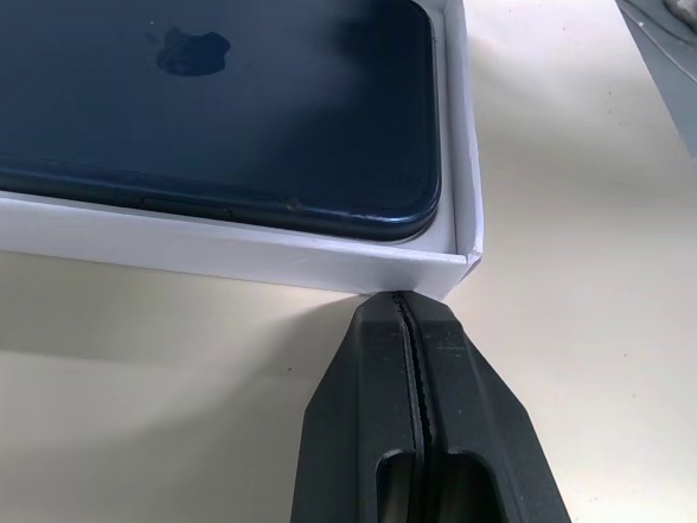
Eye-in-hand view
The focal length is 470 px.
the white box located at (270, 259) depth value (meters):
0.09
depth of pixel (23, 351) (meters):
0.09
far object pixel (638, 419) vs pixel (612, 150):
pixel (612, 150)
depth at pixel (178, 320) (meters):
0.09
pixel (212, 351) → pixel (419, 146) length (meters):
0.06
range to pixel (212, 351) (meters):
0.09
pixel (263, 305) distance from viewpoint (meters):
0.10
